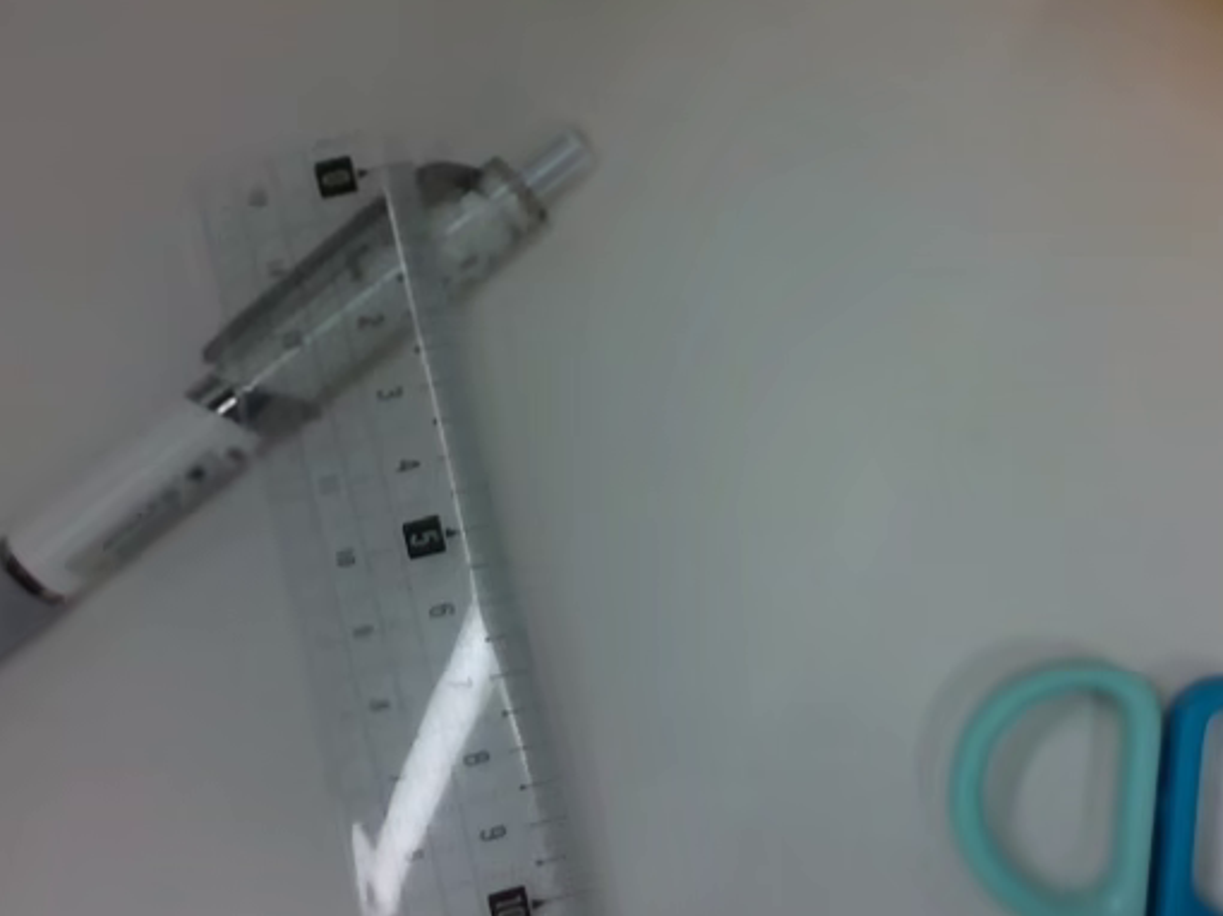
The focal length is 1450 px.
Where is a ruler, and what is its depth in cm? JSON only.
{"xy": [430, 718], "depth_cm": 19.5}
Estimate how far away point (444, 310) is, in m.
0.203
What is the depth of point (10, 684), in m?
0.199
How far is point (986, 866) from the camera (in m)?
0.187
